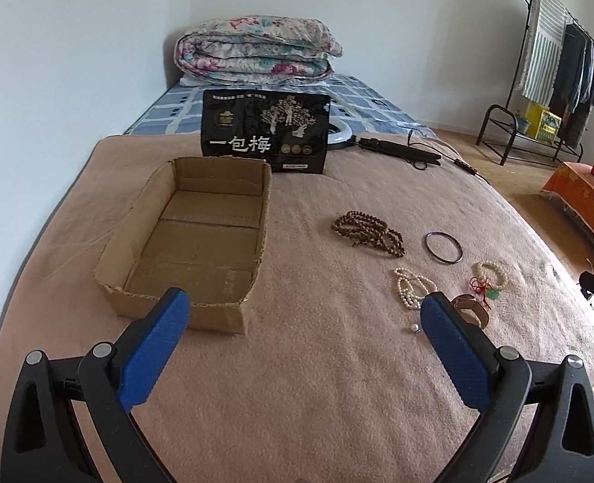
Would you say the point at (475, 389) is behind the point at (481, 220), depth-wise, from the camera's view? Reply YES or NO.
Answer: NO
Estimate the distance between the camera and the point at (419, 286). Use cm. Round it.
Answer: 34
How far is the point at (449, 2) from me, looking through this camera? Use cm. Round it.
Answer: 116
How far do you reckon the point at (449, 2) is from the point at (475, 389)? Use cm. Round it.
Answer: 221
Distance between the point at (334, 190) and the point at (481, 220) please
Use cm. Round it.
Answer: 30
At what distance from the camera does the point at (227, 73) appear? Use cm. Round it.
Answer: 102
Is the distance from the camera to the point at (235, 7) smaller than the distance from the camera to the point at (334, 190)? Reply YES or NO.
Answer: NO
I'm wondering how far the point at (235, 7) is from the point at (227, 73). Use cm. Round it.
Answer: 60
